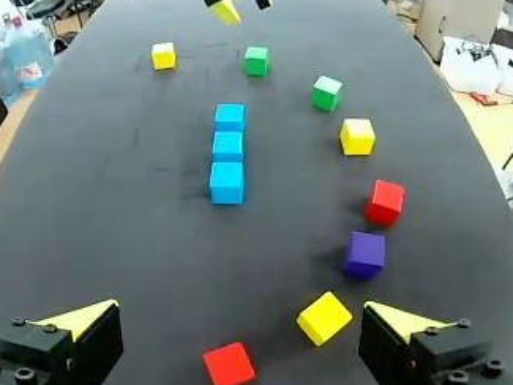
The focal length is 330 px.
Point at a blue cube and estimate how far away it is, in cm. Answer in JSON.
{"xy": [226, 174], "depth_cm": 32.2}
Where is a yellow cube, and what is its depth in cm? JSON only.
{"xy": [324, 316], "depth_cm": 23.6}
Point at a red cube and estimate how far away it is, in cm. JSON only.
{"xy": [229, 366], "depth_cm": 21.7}
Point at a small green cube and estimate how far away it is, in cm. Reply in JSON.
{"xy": [258, 56], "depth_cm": 44.5}
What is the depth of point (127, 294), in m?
0.281
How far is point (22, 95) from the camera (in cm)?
177.1
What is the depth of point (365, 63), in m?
0.483
